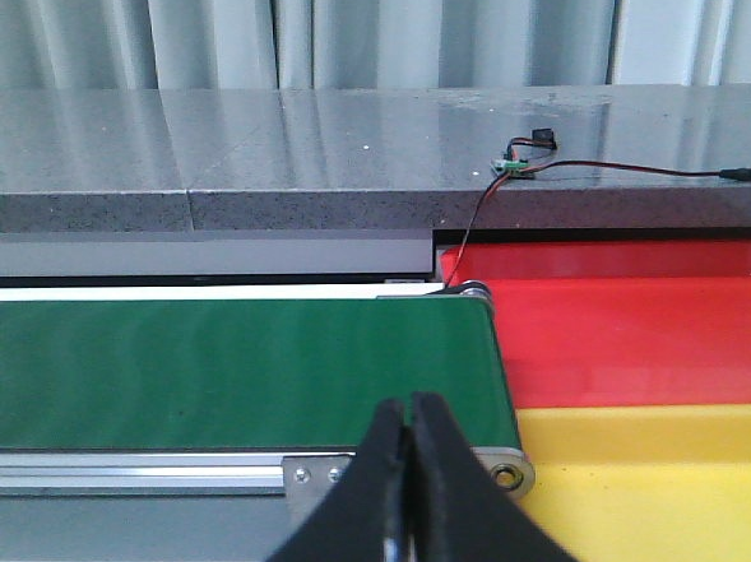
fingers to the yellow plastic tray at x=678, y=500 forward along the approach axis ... 183 millimetres
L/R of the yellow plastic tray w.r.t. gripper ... right
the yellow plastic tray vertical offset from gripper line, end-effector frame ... down: 165 millimetres
